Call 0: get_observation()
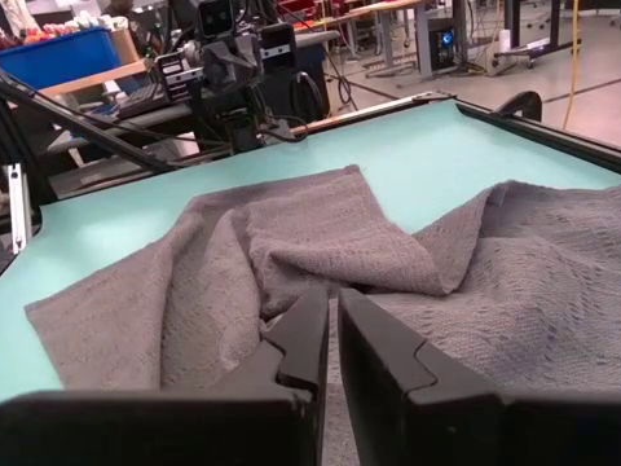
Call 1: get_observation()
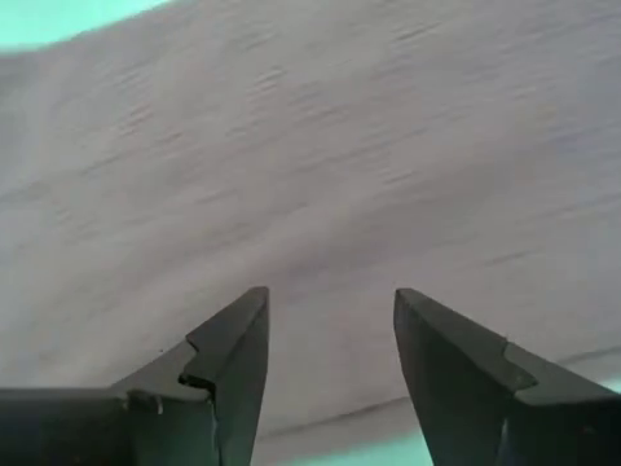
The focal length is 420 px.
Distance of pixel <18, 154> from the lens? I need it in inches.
Pixel <18, 154> sits about 9.5 inches away.
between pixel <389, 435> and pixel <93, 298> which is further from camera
Pixel <93, 298> is the farther one.
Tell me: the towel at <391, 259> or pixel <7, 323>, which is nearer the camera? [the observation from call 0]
Pretty sure it's the towel at <391, 259>.
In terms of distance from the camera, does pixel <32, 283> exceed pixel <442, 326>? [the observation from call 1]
Yes.
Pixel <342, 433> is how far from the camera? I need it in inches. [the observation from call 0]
About 9.6 inches.
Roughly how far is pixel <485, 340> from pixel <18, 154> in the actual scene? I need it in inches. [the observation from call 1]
About 10.7 inches, straight-line.
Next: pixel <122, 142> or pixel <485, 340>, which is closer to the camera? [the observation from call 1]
Going with pixel <485, 340>.
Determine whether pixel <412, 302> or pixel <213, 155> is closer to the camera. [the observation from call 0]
It's pixel <412, 302>.
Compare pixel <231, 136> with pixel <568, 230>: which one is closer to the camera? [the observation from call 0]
Pixel <568, 230> is nearer the lens.
